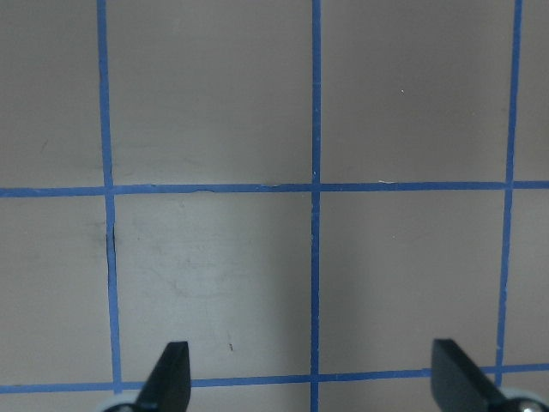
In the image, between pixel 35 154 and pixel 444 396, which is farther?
pixel 35 154

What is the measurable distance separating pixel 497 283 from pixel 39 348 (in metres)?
0.57

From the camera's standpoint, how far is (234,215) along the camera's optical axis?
47.1 cm

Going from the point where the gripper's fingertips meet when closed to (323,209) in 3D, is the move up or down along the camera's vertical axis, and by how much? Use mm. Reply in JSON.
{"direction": "up", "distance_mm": 53}

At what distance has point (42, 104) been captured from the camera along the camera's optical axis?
44.5 cm

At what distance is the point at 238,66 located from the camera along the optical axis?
0.46m

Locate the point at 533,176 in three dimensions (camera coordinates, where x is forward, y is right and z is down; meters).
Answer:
(0.491, 0.316, -0.036)

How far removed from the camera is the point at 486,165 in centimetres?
48.6

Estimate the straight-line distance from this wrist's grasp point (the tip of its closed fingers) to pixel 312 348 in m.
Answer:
0.35

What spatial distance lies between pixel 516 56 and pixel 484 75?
0.05 meters

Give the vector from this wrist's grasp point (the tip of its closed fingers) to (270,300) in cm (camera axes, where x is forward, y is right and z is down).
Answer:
(32.3, -2.1, 5.8)

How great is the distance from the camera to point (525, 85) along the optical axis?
0.48 meters

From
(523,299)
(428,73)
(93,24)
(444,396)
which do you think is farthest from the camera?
(523,299)

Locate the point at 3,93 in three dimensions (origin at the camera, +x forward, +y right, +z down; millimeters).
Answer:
(441, -307, -125)

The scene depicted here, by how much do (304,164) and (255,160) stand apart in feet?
0.19

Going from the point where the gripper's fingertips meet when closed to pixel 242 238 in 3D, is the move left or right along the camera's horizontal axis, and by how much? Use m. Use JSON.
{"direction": "left", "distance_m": 0.055}

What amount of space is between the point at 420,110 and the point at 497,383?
0.37 m

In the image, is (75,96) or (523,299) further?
(523,299)

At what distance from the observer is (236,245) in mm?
475

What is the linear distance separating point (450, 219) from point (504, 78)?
0.18 metres

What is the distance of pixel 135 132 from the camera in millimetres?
455

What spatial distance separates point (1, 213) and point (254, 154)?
298 millimetres

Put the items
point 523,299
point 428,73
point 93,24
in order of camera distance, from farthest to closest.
point 523,299
point 428,73
point 93,24

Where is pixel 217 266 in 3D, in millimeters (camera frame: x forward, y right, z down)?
(476, -73, 73)

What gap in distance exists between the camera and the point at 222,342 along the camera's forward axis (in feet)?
1.59

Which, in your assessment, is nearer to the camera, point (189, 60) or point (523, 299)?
point (189, 60)

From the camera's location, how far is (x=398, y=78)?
0.47 meters
